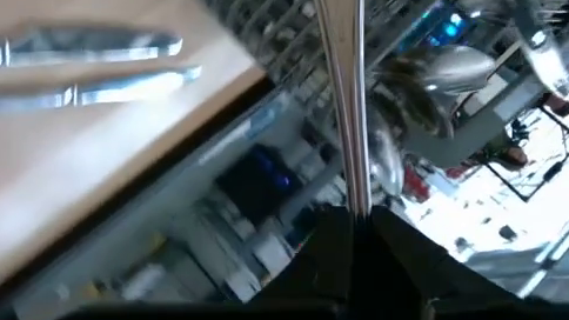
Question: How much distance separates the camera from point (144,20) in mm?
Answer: roughly 251 mm

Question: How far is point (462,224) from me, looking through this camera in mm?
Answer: roughly 3592 mm

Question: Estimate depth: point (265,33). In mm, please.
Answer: roughly 223 mm

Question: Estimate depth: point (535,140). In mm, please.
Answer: roughly 3429 mm

